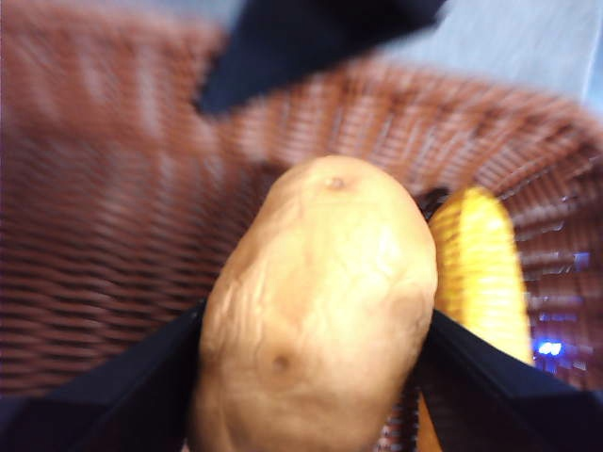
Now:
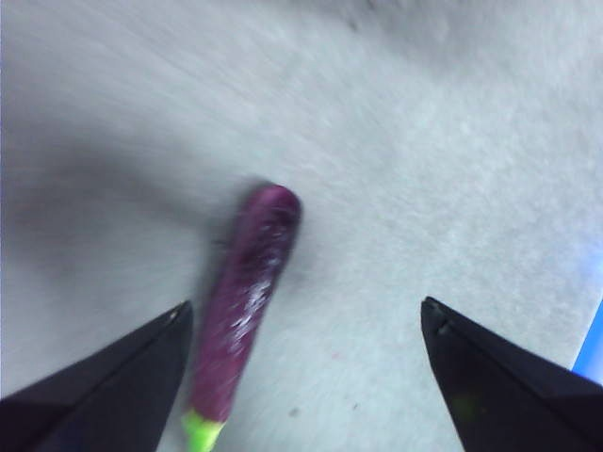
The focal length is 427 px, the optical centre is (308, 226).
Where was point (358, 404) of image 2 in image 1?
out of view
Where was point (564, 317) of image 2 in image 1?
out of view
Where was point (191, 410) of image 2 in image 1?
out of view
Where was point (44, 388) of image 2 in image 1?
on the gripper
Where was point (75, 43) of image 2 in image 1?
out of view
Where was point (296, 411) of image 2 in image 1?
out of view
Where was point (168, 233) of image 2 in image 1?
out of view
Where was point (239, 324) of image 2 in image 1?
out of view
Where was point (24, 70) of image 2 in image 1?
out of view
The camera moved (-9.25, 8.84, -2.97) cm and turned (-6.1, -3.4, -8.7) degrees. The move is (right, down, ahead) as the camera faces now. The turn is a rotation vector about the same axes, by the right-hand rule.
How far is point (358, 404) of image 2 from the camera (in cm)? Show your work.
Match in image 1: out of view, so can't triangulate
Depth by eye ≈ 28.1 cm
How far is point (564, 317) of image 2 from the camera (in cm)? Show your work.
Match in image 1: out of view, so can't triangulate
Depth by eye ≈ 29.8 cm
